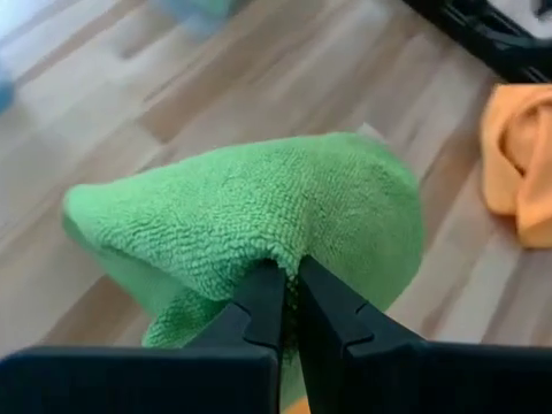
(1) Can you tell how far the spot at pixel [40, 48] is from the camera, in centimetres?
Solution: about 34.9 cm
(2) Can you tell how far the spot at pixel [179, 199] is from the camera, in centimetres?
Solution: about 12.3 cm
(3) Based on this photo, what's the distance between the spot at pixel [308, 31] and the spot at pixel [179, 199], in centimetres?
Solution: about 38.8 cm
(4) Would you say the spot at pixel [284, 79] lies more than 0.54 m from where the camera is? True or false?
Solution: false
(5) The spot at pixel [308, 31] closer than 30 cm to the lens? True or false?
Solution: false
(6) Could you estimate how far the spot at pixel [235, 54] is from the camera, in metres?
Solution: about 0.406 m
